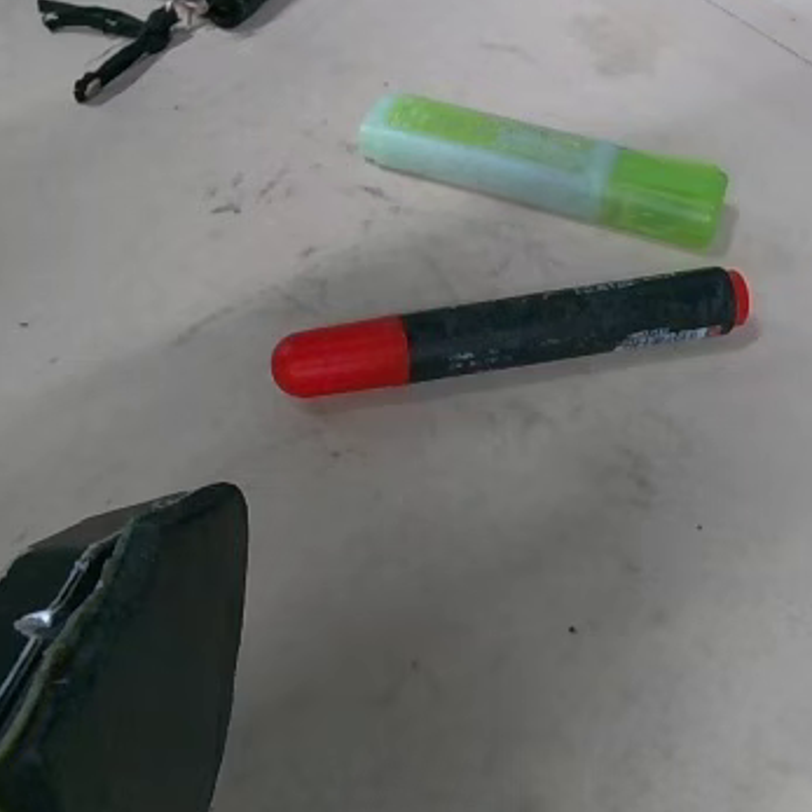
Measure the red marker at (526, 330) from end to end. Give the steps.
Real size ≈ 11.9 cm
Endpoints: (272, 370), (748, 296)
Apparent size = √((748 − 272)² + (370 − 296)²) = 482 px
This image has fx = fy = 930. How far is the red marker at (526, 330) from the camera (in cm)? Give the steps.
Depth = focal length × real size ÷ apparent size = 930 × 11.9 ÷ 482 = 23.0 cm
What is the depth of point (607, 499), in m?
0.207
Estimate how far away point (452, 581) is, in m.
0.194
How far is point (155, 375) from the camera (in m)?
0.224
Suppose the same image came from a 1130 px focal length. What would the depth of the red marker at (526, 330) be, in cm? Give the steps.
Depth = focal length × real size ÷ apparent size = 1130 × 11.9 ÷ 482 = 27.9 cm
